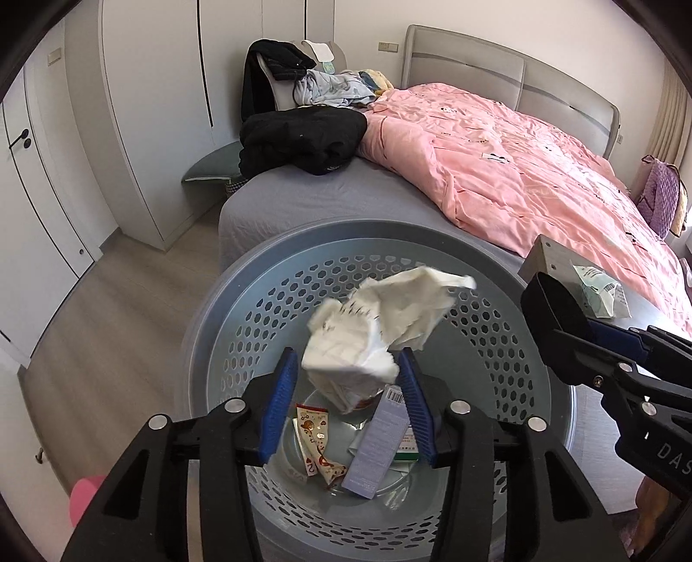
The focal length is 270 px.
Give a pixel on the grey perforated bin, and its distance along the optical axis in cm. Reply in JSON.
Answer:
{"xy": [242, 311], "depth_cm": 18.5}

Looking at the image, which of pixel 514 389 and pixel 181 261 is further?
pixel 181 261

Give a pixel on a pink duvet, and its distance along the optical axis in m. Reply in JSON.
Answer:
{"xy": [519, 173], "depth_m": 0.578}

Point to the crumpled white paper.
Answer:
(381, 324)

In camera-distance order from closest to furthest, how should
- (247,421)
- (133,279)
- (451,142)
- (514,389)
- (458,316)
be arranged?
(247,421), (514,389), (458,316), (451,142), (133,279)

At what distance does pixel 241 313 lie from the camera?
0.183 meters

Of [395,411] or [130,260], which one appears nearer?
[395,411]

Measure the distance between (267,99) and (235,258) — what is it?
110.3 cm

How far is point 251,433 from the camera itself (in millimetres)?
67

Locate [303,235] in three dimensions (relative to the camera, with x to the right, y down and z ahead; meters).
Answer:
(-0.034, -0.047, 0.205)

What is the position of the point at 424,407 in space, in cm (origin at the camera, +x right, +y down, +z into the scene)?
(2.5, 3.6, 7.8)

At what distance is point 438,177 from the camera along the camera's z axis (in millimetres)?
486

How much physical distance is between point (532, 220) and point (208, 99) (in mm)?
1437

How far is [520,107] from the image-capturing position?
1.329 metres

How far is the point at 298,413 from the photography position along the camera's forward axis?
1.094 feet

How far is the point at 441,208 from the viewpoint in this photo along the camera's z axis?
1.602 feet

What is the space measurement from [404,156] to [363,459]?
0.571 m

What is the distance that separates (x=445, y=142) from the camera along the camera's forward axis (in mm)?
685

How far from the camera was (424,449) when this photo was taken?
0.228 ft

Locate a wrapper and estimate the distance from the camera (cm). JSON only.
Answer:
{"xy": [316, 445], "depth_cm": 31.0}

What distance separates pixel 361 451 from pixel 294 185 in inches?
21.19
